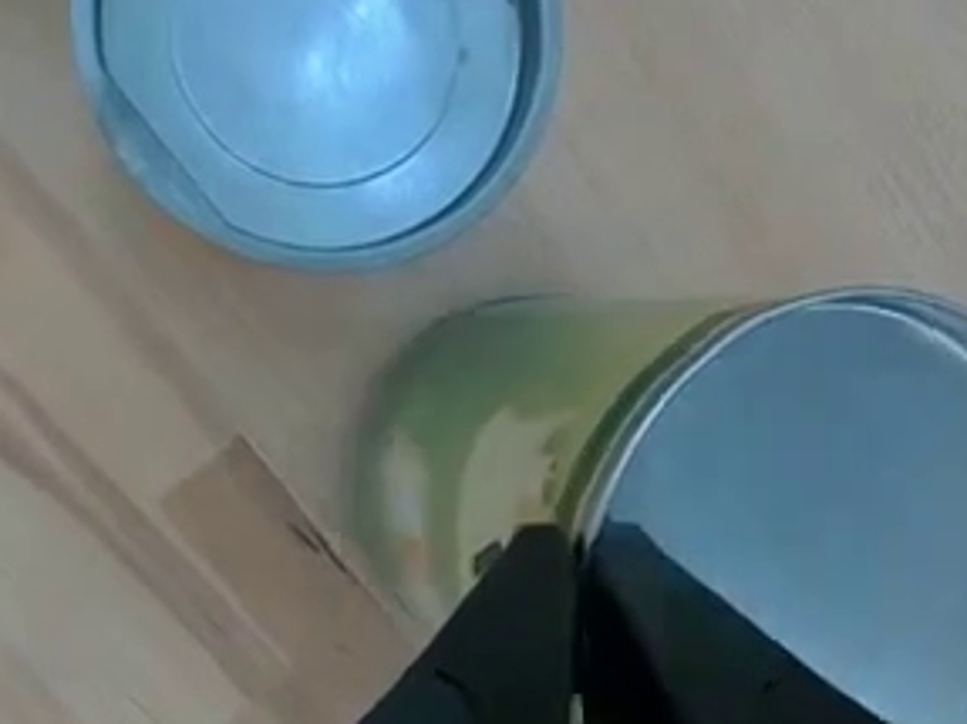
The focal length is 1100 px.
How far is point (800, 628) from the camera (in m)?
0.120
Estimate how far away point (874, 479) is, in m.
0.122
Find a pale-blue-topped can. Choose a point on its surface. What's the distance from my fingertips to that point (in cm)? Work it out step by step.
Where the fingertips would meet: at (574, 581), depth ~ 10.9 cm
Pale-blue-topped can: at (311, 15), depth ~ 13.9 cm
Forward = object depth - fingertip depth = 13.9 - 10.9 = 3.0 cm
Right of the fingertips ~ -3.0 cm
Down from the fingertips ~ -6.7 cm
Straight-line distance = sqrt(forward**2 + right**2 + down**2) = sqrt(3.0**2 + (-3.0)**2 + (-6.7)**2) = 7.9 cm
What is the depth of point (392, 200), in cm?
14.4
